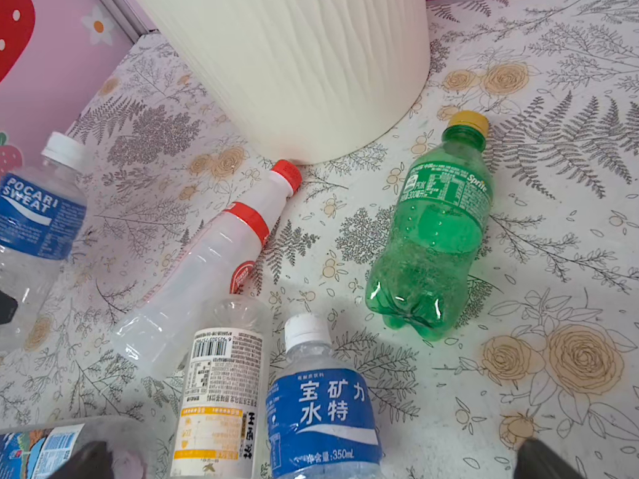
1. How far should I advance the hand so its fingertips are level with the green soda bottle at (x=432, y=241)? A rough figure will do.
6 in
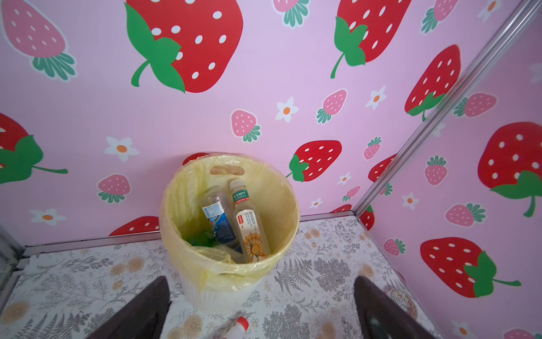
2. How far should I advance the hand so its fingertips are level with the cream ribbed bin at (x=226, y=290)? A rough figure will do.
6 in
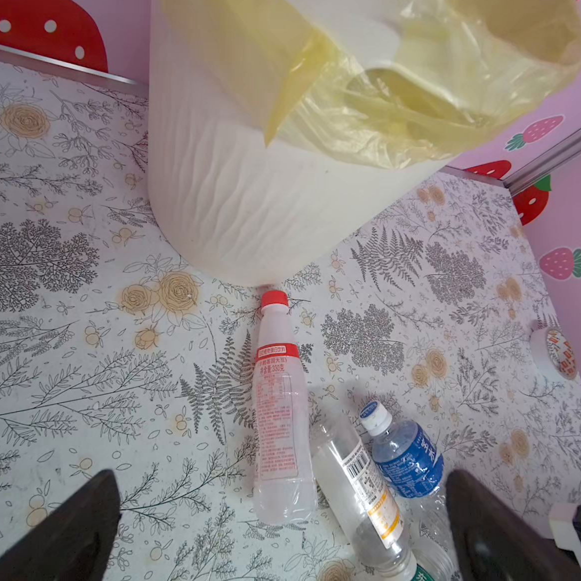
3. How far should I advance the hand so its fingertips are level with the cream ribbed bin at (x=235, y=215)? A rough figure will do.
8 in
